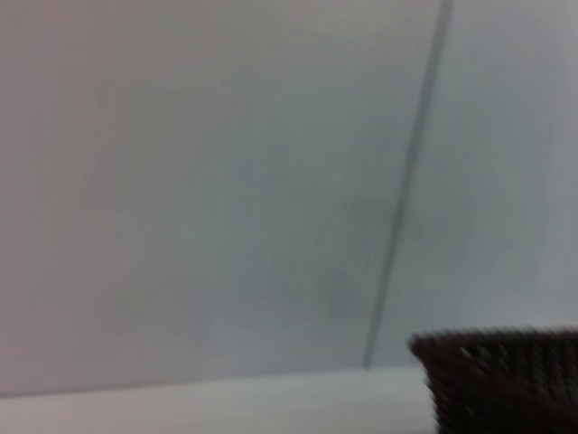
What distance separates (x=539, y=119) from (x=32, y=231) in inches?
19.87

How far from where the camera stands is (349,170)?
1.699 feet

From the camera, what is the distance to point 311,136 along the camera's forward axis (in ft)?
1.61

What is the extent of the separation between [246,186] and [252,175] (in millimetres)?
11

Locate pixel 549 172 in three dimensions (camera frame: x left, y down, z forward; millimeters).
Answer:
(-297, -53, 620)

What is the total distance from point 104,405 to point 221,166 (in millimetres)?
226

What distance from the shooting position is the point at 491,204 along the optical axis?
1.977ft

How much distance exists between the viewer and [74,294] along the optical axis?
1.494ft

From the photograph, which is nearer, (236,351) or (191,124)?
(191,124)

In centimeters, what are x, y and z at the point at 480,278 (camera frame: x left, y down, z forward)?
(-22.6, 6.7, 63.4)

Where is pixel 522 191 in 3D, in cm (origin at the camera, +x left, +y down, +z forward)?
(-26.4, -3.1, 61.3)

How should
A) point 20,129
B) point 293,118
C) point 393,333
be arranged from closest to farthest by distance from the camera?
1. point 20,129
2. point 293,118
3. point 393,333

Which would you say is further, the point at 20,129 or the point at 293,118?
the point at 293,118

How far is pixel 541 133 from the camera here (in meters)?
0.59

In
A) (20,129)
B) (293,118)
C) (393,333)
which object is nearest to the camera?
(20,129)

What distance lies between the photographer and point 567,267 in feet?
2.25

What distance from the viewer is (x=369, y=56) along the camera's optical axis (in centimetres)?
48.8

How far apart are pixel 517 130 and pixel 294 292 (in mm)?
288

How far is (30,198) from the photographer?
1.374ft

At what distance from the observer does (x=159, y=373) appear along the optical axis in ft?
1.67

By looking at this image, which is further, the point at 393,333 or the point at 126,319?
the point at 393,333

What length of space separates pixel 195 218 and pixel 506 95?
336mm

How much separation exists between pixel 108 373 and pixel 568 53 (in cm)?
55.0
